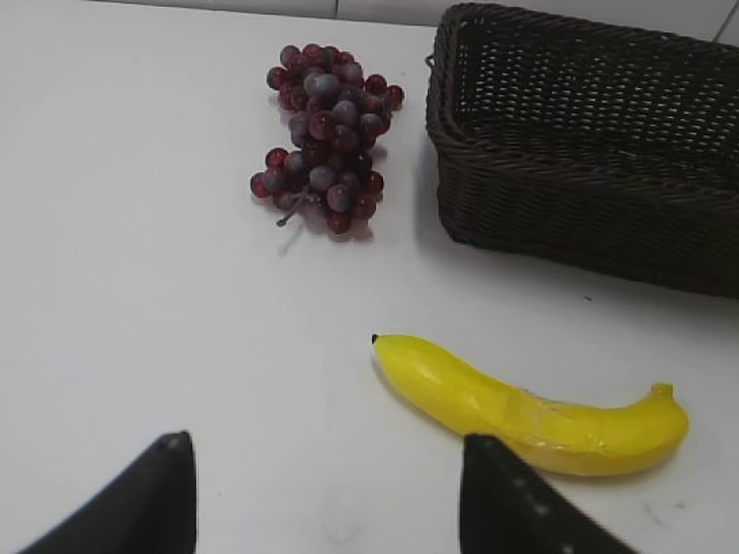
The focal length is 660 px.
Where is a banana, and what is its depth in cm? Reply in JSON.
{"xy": [531, 413], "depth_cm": 35.2}
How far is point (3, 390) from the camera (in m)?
0.361
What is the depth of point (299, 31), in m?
0.633
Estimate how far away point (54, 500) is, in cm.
32.6
